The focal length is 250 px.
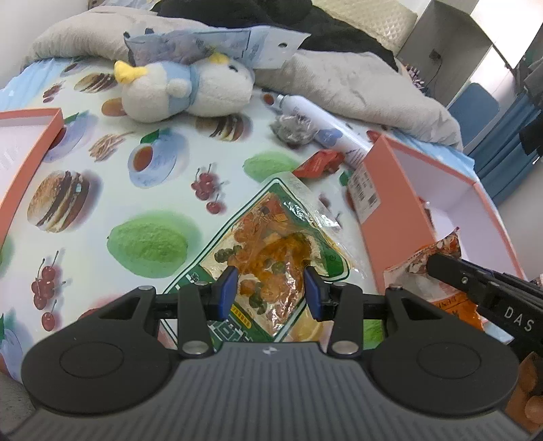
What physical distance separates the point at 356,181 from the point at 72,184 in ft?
1.438

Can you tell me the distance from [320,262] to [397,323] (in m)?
0.083

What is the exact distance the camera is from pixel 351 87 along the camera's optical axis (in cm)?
60.8

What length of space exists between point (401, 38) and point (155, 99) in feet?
6.939

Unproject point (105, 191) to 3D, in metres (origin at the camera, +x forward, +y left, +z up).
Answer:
(0.273, 0.211, 0.027)

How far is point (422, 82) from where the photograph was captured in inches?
67.50

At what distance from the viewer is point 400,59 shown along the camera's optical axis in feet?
5.465

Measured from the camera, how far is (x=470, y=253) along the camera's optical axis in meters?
0.456

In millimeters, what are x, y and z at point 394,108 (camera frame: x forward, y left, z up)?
(601, -339, 288)

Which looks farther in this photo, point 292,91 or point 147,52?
point 292,91

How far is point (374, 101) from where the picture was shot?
0.591 meters

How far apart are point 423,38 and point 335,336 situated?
2410 mm

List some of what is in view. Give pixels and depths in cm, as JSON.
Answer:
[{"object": "green-bordered snack packet", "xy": [272, 244], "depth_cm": 15.7}]

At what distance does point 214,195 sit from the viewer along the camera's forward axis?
1.090 ft

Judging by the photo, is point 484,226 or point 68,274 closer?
point 68,274

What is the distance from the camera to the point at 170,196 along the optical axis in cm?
30.6

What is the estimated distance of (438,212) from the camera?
1.711 ft

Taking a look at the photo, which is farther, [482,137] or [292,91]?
[482,137]
